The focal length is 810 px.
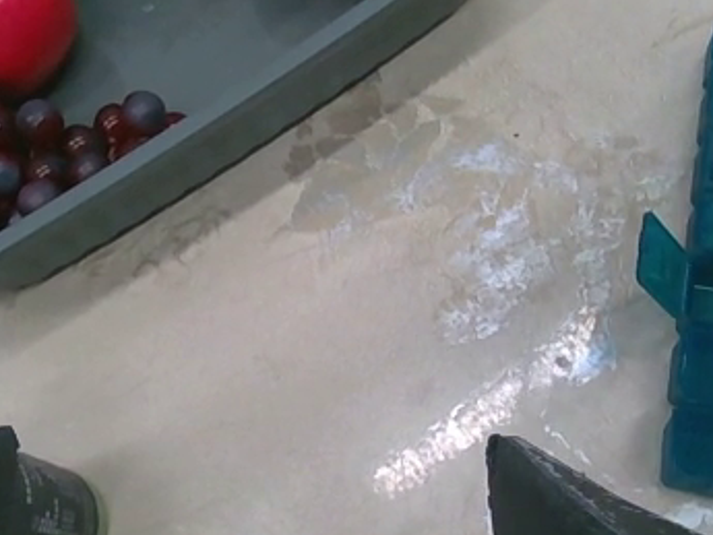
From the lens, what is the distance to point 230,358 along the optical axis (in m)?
0.347

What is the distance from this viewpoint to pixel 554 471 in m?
0.119

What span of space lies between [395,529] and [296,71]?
18.7 centimetres

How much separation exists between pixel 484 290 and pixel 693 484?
0.359 ft

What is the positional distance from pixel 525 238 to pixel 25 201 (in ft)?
0.695

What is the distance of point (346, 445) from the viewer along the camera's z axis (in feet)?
1.072

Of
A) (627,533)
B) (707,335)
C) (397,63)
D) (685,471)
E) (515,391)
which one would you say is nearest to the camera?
(627,533)

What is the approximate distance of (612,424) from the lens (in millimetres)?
318

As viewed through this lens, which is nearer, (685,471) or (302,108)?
(685,471)

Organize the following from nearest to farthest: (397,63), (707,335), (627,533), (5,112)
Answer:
(627,533) < (707,335) < (5,112) < (397,63)

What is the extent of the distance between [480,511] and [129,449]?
148mm

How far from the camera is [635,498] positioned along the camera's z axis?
1.006 feet

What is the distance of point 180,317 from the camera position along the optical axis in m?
0.358

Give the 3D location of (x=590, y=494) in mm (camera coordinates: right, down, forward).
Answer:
(32, 31, 111)

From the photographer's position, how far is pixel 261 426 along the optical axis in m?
0.334

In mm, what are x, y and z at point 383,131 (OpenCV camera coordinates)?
(12, -63, 382)

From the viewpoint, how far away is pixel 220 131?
0.342 m

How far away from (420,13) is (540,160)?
0.277 feet

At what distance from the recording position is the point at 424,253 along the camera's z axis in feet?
1.168

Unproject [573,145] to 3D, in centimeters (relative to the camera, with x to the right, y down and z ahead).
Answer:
(9.5, -5.4, 36.8)

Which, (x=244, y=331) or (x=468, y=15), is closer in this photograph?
(x=244, y=331)

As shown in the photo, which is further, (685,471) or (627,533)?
(685,471)

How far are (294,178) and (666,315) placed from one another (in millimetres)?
171
